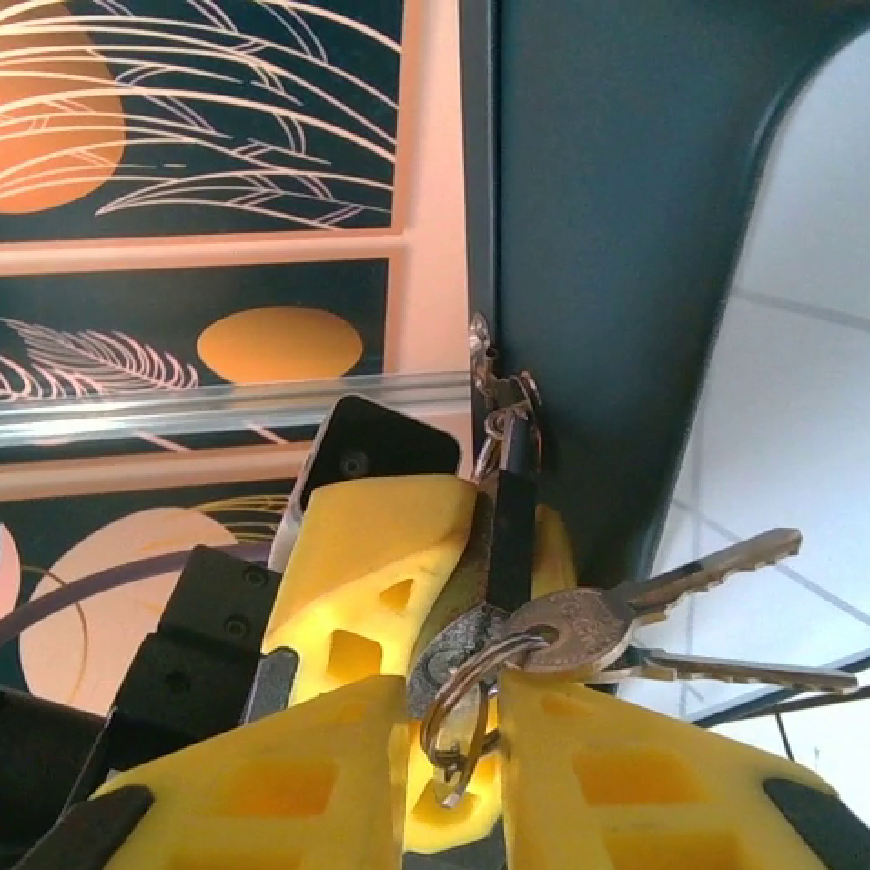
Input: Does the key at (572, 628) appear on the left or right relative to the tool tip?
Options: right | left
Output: right
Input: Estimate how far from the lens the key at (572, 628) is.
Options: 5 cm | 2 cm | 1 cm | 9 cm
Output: 9 cm
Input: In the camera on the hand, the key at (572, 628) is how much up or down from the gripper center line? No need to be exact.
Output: 1 cm up
